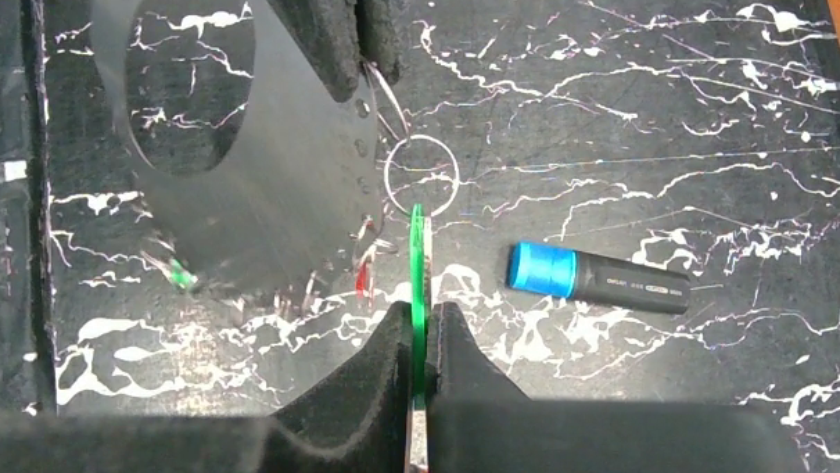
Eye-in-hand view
how far away is the blue-capped marker at pixel (x=550, y=271) from the camera in this shot
Roughly is fine.
Answer:
approx. 33cm
Test: the blue-capped marker at pixel (x=550, y=271) width greater than 3.7cm? Reply YES or NO.
Answer:
NO
